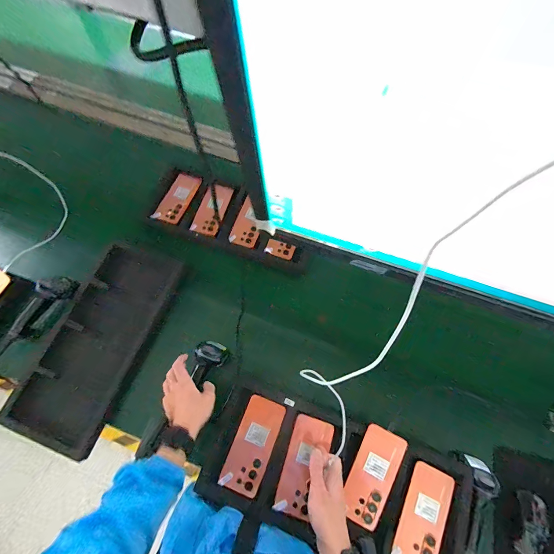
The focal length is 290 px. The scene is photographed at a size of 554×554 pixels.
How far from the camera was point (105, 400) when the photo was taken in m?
0.69

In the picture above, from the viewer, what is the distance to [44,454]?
143.4 cm

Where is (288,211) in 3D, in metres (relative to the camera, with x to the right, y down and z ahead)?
(0.011, -0.063, 0.279)

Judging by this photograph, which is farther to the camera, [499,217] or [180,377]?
[180,377]

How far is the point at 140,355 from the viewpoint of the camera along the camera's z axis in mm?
735

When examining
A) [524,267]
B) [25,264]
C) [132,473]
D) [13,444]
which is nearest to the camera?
[524,267]

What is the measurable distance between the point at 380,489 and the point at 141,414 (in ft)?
1.83

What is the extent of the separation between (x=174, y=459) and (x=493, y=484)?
61.9cm

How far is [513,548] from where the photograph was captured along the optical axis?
1.949 ft

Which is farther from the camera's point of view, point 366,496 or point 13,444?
point 13,444

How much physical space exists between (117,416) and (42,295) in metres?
0.36

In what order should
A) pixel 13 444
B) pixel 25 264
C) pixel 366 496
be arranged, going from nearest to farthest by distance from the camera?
pixel 366 496, pixel 25 264, pixel 13 444

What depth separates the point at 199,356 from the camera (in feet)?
2.20

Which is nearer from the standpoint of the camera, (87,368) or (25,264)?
(87,368)

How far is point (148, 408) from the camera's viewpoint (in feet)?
2.41

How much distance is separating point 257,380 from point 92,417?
391 mm

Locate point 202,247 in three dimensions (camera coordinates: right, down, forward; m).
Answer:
(-0.213, -0.085, 0.838)

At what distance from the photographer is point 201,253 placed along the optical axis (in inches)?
33.02

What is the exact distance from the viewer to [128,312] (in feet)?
2.58

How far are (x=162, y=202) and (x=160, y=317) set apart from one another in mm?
351

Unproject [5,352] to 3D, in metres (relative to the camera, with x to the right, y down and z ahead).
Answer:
(-0.690, 0.191, 0.744)

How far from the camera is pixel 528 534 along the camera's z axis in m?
0.59

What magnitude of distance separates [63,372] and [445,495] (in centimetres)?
88.2
